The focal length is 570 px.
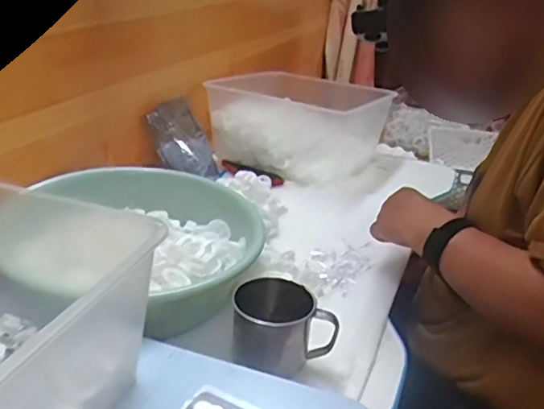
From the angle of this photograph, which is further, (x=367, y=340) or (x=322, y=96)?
(x=322, y=96)

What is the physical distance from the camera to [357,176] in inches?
43.30

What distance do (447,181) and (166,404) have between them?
783mm

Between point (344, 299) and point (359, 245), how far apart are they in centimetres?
13.0

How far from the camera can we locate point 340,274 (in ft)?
2.463

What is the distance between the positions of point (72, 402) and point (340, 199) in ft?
2.178

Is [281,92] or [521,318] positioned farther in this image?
[281,92]

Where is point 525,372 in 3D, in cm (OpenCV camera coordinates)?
(26.1, 17.2, 59.0)

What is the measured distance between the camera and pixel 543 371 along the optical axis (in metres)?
0.582

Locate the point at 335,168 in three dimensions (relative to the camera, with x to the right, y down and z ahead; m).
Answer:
(0.114, -0.064, 1.028)

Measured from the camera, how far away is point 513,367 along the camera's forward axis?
23.36 inches

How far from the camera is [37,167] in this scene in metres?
0.884

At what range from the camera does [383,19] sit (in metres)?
0.668

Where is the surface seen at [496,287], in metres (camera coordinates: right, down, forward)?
(0.227, 0.083, 0.579)

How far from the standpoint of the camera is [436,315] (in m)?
0.692

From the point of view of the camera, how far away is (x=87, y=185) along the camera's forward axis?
0.752m

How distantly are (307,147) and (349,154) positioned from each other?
0.097 m

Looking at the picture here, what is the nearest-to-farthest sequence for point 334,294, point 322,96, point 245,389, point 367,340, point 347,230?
point 245,389 → point 367,340 → point 334,294 → point 347,230 → point 322,96

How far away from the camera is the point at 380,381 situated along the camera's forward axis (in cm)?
63.4

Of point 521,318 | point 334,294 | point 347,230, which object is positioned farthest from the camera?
point 347,230

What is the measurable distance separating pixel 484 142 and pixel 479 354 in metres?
0.941

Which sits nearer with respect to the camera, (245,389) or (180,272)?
(245,389)

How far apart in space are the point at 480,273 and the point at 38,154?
654 millimetres
